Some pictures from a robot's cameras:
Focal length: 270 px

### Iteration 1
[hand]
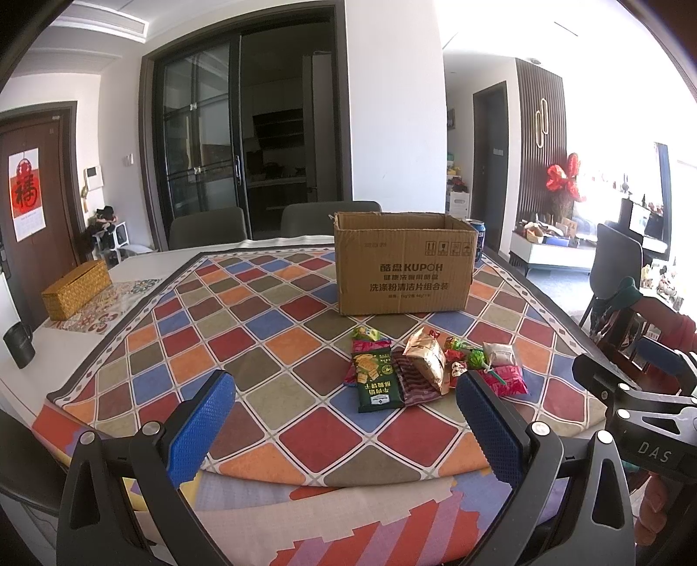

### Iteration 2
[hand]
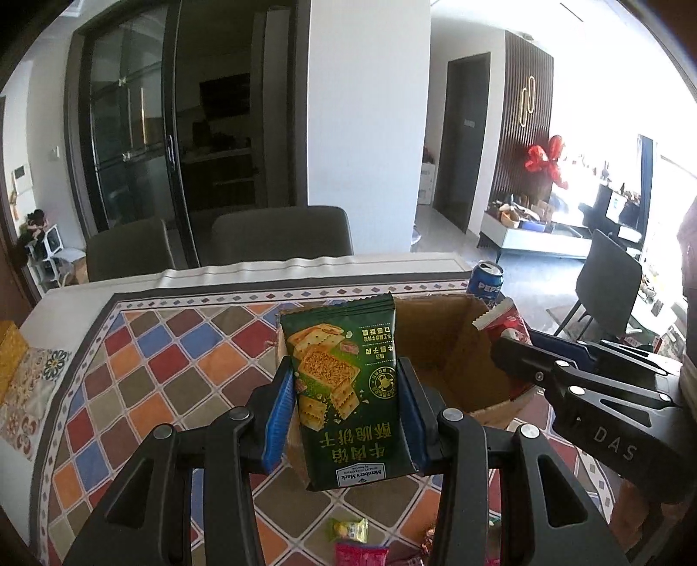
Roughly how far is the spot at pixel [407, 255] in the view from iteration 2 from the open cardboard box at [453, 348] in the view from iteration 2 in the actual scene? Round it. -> Roughly 39 centimeters.
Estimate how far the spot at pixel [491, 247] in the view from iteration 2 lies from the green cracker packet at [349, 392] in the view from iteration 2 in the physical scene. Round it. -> Looks like 265 centimeters.
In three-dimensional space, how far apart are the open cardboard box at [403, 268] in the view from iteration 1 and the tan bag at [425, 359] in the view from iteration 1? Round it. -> Straight line: 17 centimeters.
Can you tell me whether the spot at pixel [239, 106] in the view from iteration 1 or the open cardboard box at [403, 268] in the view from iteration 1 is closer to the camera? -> Should be the open cardboard box at [403, 268] in the view from iteration 1.
